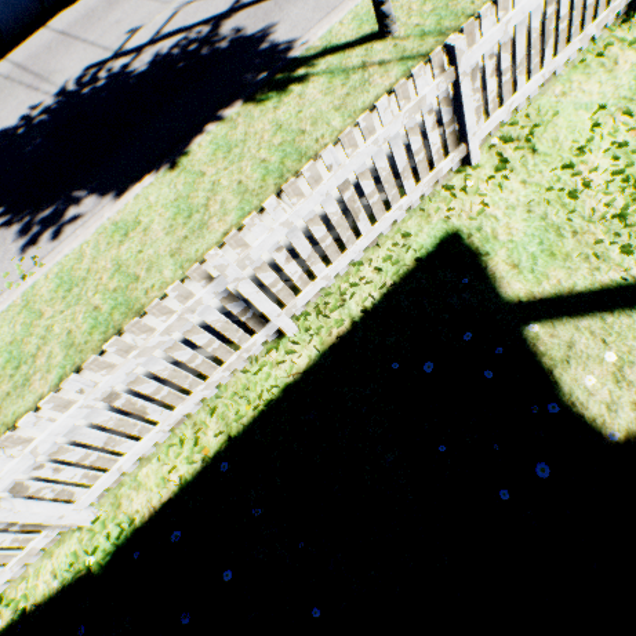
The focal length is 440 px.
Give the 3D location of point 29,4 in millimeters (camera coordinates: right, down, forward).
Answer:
(-6531, -7191, 10952)

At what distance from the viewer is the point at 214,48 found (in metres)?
7.66

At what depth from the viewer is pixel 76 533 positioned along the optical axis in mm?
4312

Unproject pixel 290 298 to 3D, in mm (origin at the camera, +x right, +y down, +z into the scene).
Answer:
(-232, -178, 4116)

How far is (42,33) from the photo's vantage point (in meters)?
11.3

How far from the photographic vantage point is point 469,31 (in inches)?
135

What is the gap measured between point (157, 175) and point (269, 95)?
1889mm

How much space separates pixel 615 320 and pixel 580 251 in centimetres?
69

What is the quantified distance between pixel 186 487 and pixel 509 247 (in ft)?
11.6

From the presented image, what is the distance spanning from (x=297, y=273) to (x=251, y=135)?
2868mm

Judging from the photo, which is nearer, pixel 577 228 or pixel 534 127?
pixel 577 228

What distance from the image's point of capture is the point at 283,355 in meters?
4.27

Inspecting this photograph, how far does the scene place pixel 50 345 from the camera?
5.56 metres

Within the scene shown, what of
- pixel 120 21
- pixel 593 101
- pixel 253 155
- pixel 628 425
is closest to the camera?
pixel 628 425

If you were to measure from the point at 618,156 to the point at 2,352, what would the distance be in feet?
23.4

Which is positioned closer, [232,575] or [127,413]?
[232,575]

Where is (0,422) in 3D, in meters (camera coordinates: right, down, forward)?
(-3.47, 1.16, 5.28)

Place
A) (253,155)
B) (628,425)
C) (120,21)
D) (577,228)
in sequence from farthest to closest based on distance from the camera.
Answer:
(120,21) → (253,155) → (577,228) → (628,425)

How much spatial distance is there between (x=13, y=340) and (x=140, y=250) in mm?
1928

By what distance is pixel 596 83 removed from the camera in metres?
4.22

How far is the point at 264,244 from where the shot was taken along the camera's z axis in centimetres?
351

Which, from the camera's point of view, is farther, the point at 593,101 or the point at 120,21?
the point at 120,21

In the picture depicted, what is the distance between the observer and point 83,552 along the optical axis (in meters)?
4.19
